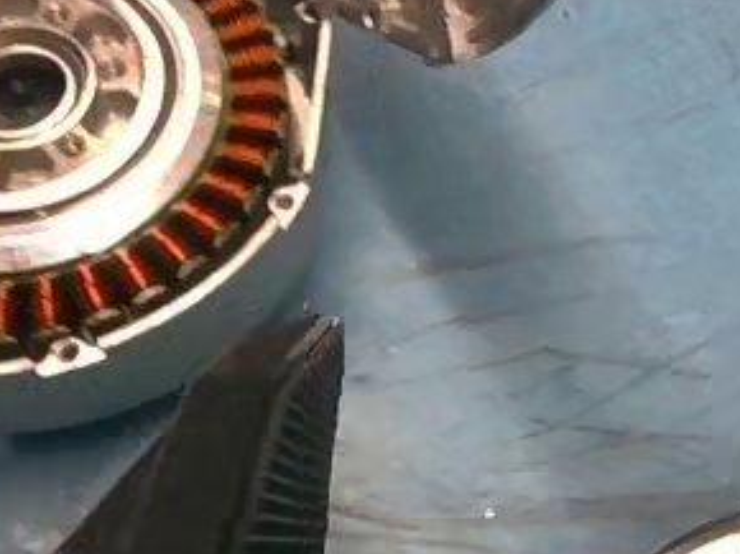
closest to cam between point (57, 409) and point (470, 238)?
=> Looking at point (57, 409) and point (470, 238), what sits nearer the lens is point (57, 409).
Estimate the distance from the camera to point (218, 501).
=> Point (218, 501) is at a depth of 7.1 centimetres.
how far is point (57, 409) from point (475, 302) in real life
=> distance from point (475, 302) to point (57, 409) is roughly 7.1 centimetres
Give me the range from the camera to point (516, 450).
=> The camera depth at point (516, 450) is 16.3 centimetres.
